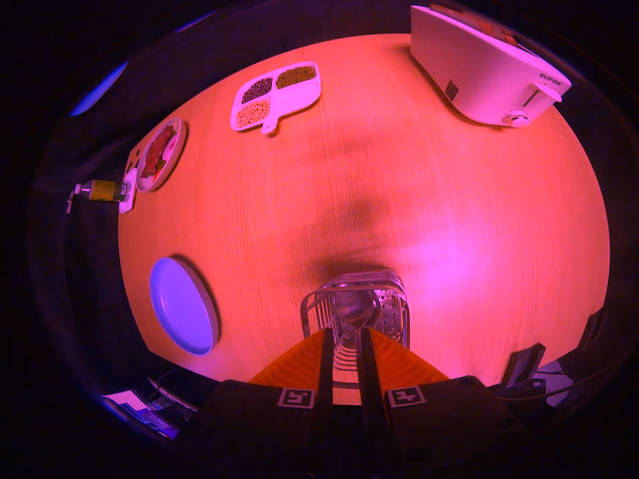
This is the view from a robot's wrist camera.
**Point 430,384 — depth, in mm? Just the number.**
59

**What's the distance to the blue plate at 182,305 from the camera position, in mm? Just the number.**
343

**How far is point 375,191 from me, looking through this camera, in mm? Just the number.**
226

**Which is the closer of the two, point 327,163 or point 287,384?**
point 287,384

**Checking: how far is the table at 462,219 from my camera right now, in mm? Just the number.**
190

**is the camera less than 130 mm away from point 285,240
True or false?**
False

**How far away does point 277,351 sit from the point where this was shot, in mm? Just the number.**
272

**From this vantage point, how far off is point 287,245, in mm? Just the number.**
264

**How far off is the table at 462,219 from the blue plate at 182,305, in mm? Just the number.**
471

